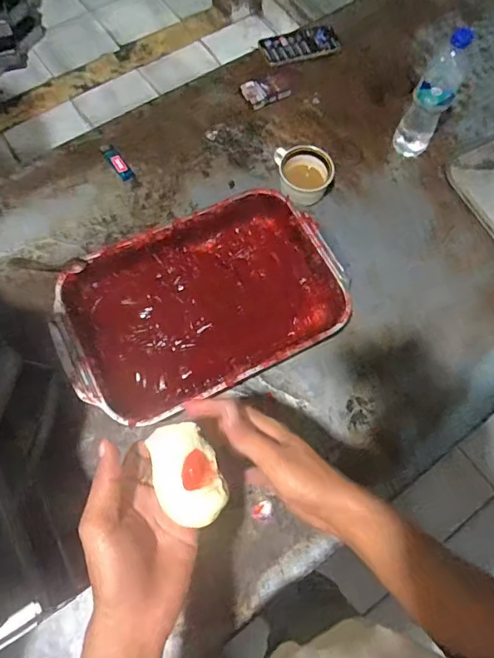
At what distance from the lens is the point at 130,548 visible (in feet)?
1.137

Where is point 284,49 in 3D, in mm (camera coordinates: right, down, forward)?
(76, -565, 972)

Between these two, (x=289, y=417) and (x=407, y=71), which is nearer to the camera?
(x=289, y=417)

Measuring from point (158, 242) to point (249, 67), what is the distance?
1.449 ft

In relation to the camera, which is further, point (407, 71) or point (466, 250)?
point (407, 71)

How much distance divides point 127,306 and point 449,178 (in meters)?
0.628

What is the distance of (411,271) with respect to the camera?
0.833m

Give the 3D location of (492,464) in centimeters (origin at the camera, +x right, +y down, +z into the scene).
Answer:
(74.4, 41.2, 145.8)

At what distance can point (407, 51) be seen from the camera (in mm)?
996

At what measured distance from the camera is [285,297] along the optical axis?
746mm

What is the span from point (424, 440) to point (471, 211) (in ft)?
1.410

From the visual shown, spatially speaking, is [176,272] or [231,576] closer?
[231,576]

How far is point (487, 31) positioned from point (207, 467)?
1.082 meters

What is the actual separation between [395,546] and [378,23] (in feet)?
3.420

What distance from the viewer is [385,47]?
100.6 centimetres

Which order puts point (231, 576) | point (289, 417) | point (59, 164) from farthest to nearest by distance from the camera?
point (59, 164), point (289, 417), point (231, 576)

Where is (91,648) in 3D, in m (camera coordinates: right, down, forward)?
(-0.104, 0.214, 0.322)

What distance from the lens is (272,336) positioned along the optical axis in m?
0.736

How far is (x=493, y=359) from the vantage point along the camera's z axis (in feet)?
2.555

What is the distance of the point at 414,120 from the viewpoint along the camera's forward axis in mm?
879

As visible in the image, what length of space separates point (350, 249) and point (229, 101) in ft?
1.229

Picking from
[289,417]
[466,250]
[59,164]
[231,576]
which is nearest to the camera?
[231,576]

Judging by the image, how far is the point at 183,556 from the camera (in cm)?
38.5
